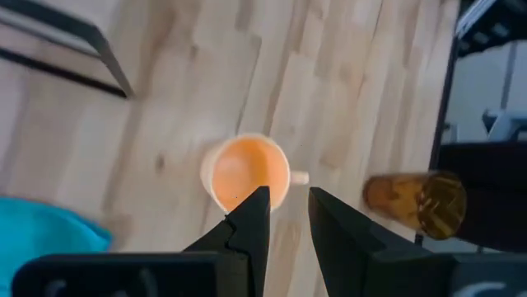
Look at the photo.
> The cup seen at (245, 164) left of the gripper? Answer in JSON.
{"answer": true}
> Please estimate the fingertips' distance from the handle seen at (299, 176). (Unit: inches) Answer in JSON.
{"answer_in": 7.9}
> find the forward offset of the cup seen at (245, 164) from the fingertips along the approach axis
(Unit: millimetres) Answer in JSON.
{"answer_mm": 219}
